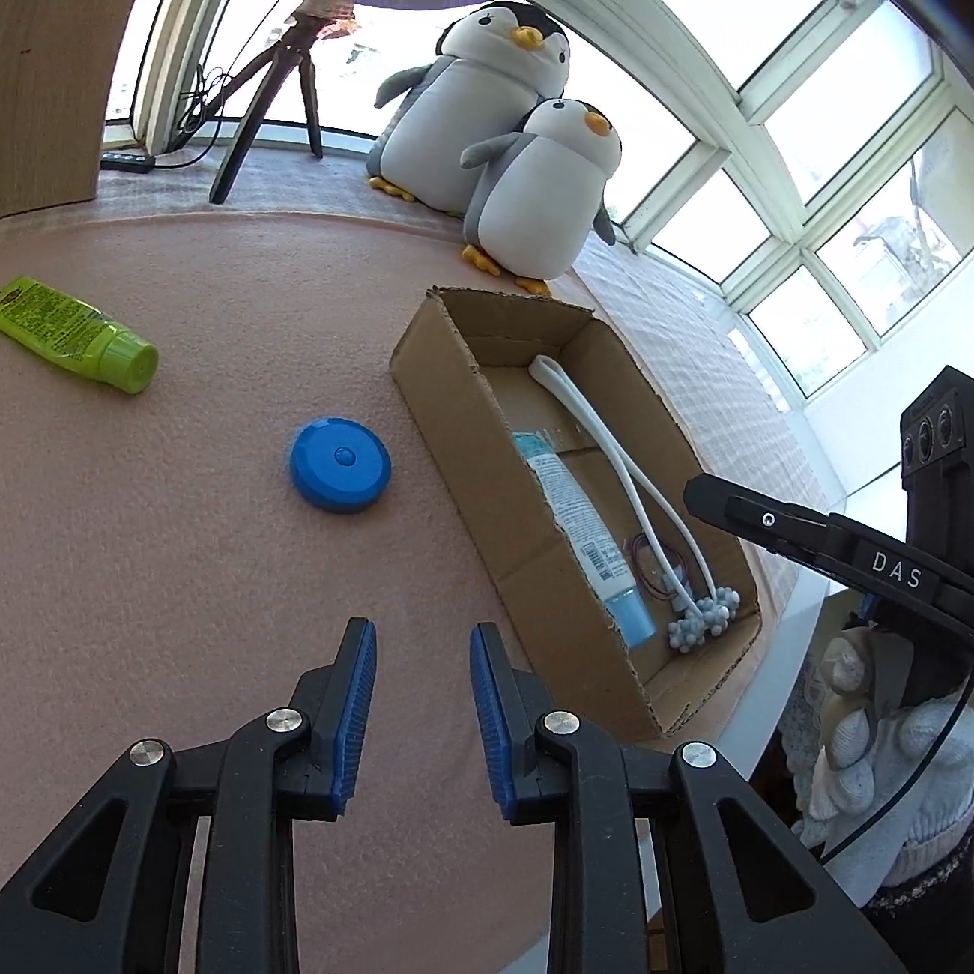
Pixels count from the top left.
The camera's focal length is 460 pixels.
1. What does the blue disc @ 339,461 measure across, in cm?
4.8 cm
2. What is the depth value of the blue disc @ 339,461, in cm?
21.5 cm
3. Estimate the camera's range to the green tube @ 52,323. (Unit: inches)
6.9 in
